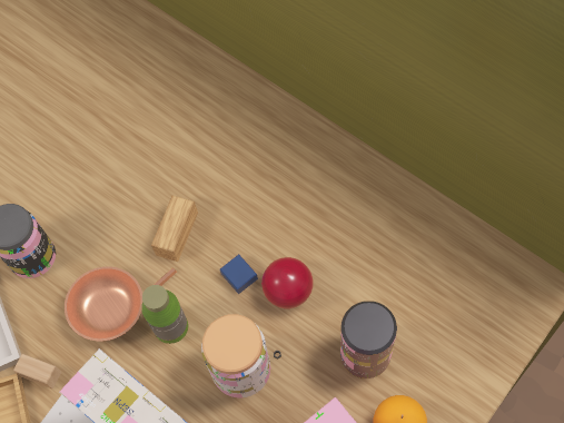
Query: How far does the camera sit from the block at (175, 228)? Give it in feet. Answer in a sentence.
Result: The camera's distance to the block at (175, 228) comes out to 4.1 feet.
Query: camera to pixel (372, 312) distance pls
Give it in feet. Answer in a sentence.
Result: In this image, the depth of pixel (372, 312) is roughly 3.6 feet.
Query: Tell me how far into the scene pixel (88, 284) sits, measured from the camera. Give it in feet. Answer in a sentence.
Result: The depth of pixel (88, 284) is 4.1 feet.
Query: How far is pixel (28, 217) from me, looking through this camera? Give it in feet. Answer in a sentence.
Result: Pixel (28, 217) lies at roughly 3.9 feet from the camera.
Query: Tell me whether pixel (342, 350) is closer to the camera than pixel (73, 161).
Result: yes
Query: how far away is pixel (458, 62) from the camera in this shot
Give it in feet. Answer in a sentence.
Result: Pixel (458, 62) sits 3.3 feet from the camera.
Query: Tell me how far it is between the block at (175, 228) and pixel (69, 246). Give it in feet. Answer in a sentence.
Result: Taking depth into account, the block at (175, 228) and pixel (69, 246) are 0.5 feet apart.
Query: please estimate depth for pixel (69, 246)
Give it in feet. Answer in a sentence.
Result: The camera is separated from pixel (69, 246) by 4.2 feet.
